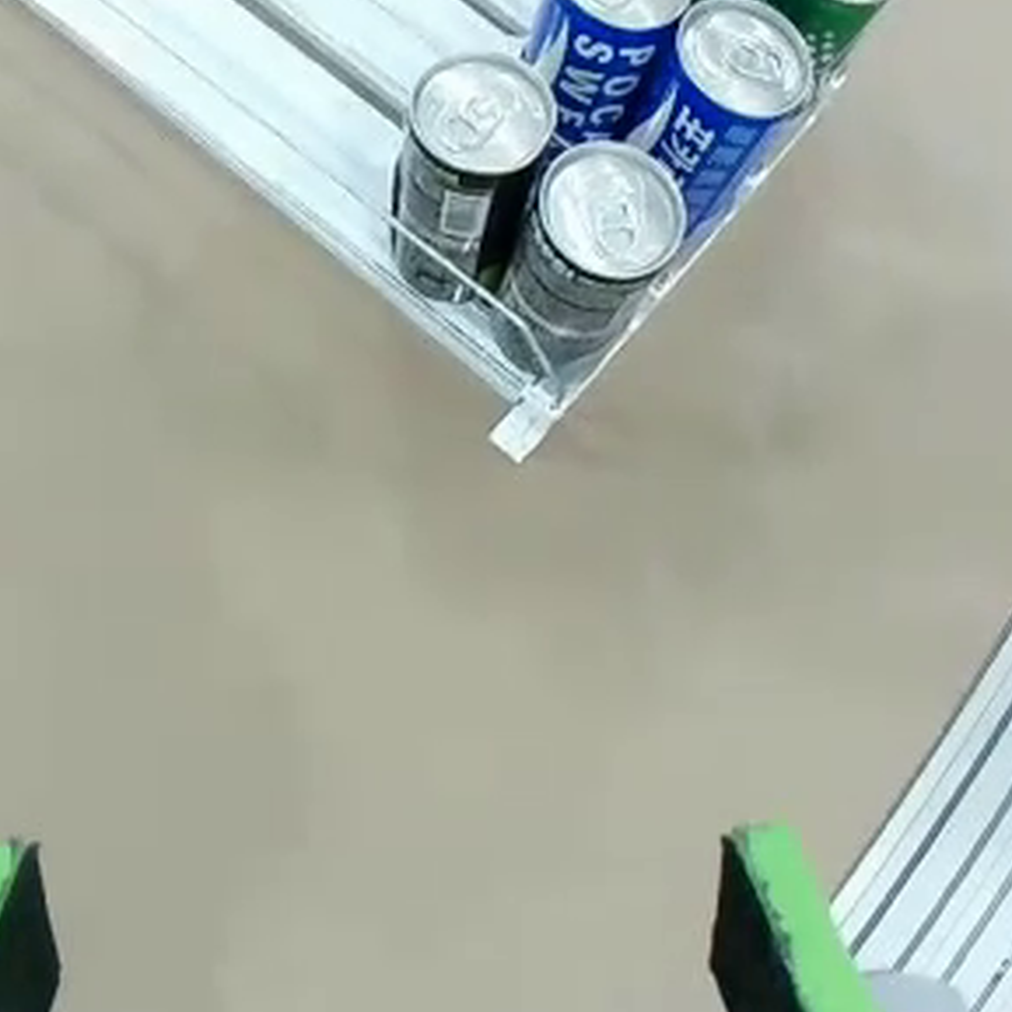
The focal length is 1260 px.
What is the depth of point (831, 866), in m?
0.49
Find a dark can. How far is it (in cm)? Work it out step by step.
Location: (477, 124)
Edges: (400, 159), (526, 191)
Size in the image = sqrt((526 - 400)^2 + (191 - 159)^2) = 130 px
Physical size: about 4.6 cm
Distance from the camera = focal length * physical size / size in the image = 1260 * 4.6 / 130 = 44.6 cm
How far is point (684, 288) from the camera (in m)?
0.56
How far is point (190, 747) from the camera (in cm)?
48.5
